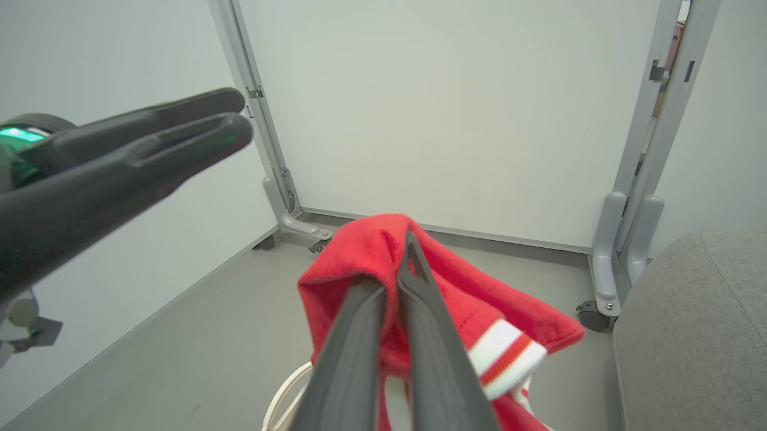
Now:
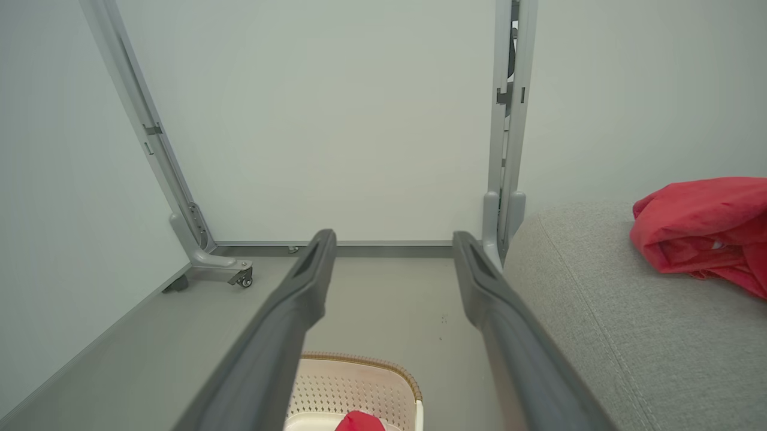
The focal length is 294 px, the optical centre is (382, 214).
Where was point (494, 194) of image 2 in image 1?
[620, 195]
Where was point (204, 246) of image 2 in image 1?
[291, 211]
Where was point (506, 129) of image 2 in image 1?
[655, 115]
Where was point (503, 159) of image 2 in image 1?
[642, 154]
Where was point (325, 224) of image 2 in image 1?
[412, 207]
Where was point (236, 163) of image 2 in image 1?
[327, 132]
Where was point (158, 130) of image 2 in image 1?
[259, 94]
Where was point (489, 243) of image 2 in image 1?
[601, 254]
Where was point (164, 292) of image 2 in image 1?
[254, 249]
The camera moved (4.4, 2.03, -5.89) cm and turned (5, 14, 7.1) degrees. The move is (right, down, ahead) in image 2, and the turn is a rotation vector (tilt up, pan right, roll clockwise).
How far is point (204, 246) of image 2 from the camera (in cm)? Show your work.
In image 1: (291, 211)
Lens distortion: small
Corrected for the turn = (291, 211) rotated by (-5, -14, -7.1) degrees = (205, 255)
Parallax in y = 255 - 246 = 9 px, too small to triangulate
Estimated depth ≈ 102.1 cm
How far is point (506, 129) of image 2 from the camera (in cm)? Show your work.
In image 1: (655, 115)
Lens distortion: too large to triangulate
Estimated depth ≈ 72.8 cm
